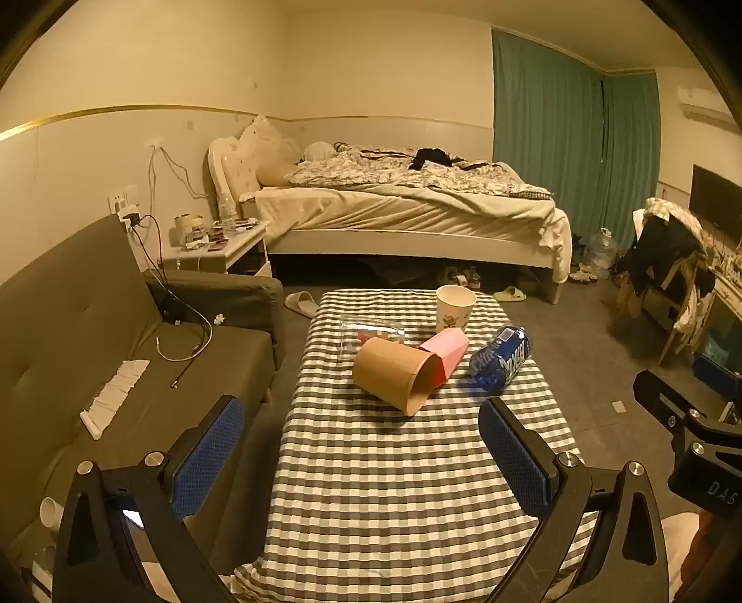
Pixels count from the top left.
[request] Would a ruler show the brown paper tub as wider than 10 centimetres? Return JSON.
[reply] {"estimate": false}
[request] Can you estimate how far the brown paper tub seen at [393, 371] is from the blue bottle seen at [493, 365], in cm? Return JSON.
[reply] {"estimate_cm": 14.9}
[request] i need the depth for the blue bottle
Answer in cm. Return JSON.
[reply] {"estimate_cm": 36.1}
